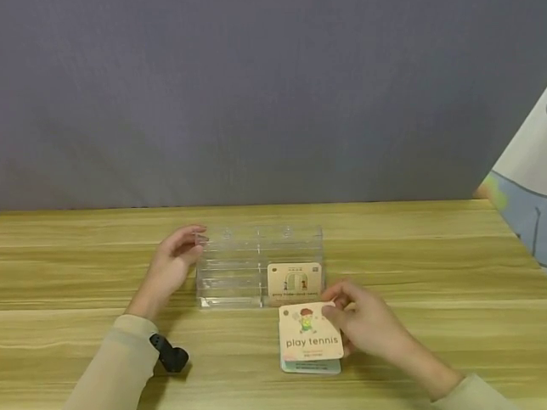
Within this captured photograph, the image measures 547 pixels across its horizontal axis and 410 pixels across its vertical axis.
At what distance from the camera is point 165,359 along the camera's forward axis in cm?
50.2

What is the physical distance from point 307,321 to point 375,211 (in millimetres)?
314

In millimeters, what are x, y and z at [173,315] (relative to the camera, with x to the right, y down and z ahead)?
(-156, 188, 594)

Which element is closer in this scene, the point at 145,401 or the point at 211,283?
the point at 145,401

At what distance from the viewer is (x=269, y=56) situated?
504 mm

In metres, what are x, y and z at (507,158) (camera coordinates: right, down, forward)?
(0.409, -0.093, 0.721)

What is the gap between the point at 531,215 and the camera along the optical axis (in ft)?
2.324

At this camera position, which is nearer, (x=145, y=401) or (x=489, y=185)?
(x=145, y=401)

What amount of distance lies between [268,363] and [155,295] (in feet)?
0.622

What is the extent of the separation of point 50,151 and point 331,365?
22.30 inches

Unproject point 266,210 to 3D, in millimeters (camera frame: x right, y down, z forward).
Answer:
(-15, 11, 761)

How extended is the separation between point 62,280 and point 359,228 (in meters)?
0.535

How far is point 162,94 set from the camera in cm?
53.0

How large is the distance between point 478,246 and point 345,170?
0.892 feet

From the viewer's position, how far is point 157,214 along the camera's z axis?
2.461 ft

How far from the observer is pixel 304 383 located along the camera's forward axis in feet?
1.765

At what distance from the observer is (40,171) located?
2.111 feet

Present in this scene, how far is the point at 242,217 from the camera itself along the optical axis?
745 millimetres

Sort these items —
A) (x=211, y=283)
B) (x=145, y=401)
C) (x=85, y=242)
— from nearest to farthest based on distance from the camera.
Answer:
(x=145, y=401) < (x=211, y=283) < (x=85, y=242)

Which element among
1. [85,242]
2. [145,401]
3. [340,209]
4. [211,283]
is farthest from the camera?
[340,209]

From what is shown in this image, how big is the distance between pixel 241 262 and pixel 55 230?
0.383 metres

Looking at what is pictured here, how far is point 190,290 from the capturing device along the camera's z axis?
2.034 ft

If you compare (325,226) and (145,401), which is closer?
(145,401)
